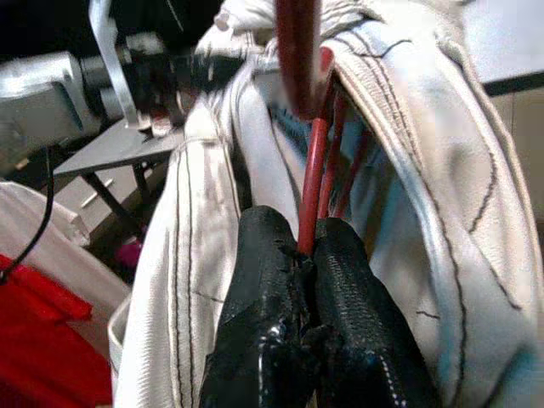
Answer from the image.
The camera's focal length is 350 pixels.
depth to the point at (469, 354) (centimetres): 6.5
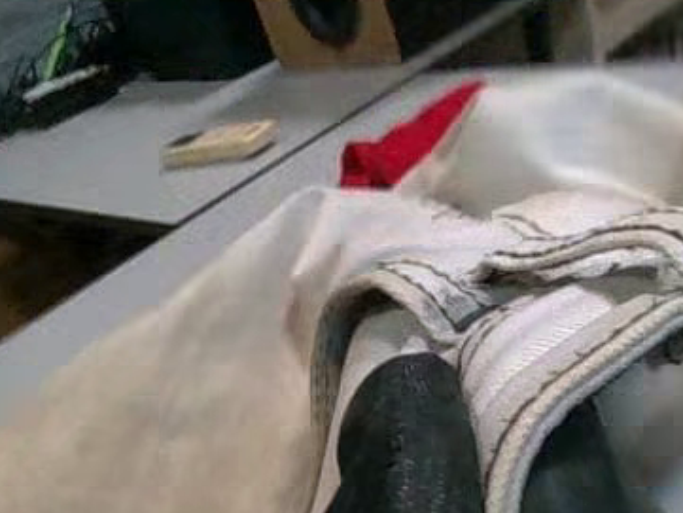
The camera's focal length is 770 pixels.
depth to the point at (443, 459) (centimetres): 6.4
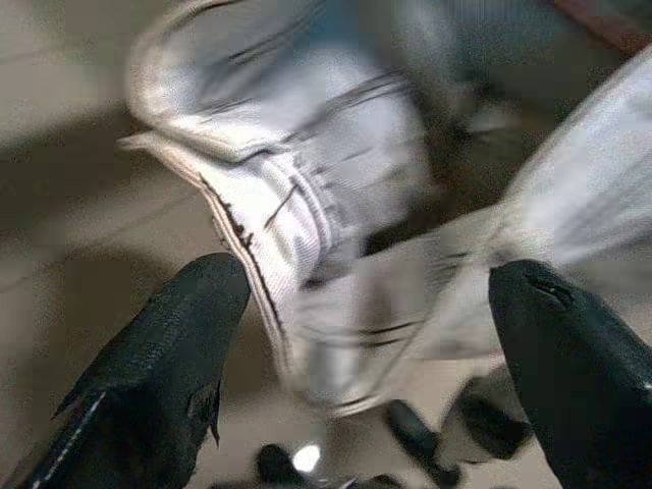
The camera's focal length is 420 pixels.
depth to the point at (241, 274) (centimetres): 10.2
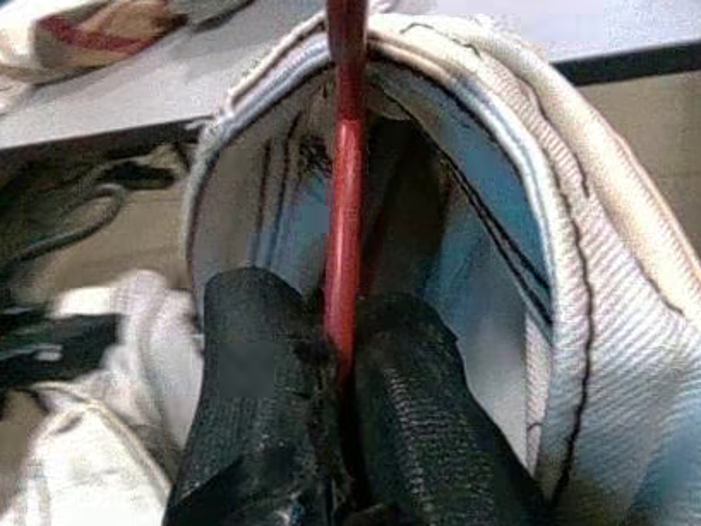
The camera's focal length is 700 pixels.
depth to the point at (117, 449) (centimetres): 24.7
